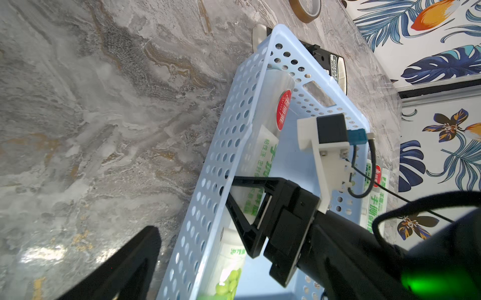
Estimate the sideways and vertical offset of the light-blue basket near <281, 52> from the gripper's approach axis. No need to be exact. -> 53 millimeters to the right; 88 millimeters up.
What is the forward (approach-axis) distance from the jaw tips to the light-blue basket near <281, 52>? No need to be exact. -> 166 millimeters.
